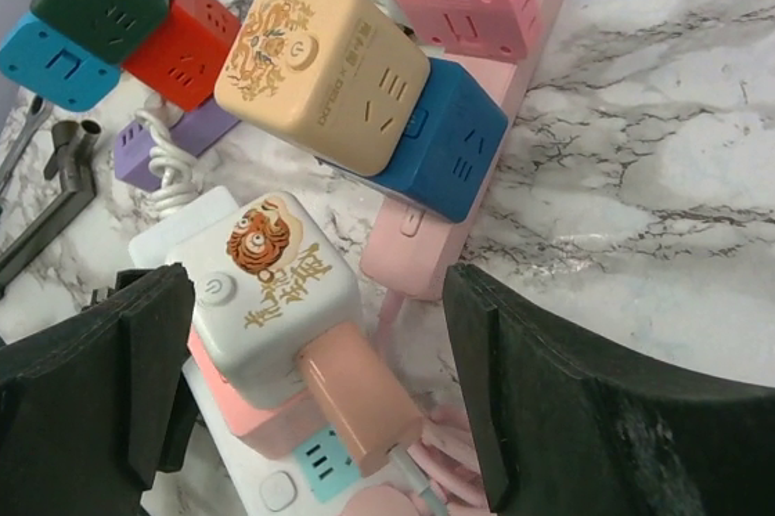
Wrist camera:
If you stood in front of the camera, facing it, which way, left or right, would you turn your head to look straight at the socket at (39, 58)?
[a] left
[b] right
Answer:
[b]
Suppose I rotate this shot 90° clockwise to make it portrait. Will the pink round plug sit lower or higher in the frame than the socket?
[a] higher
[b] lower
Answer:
[b]
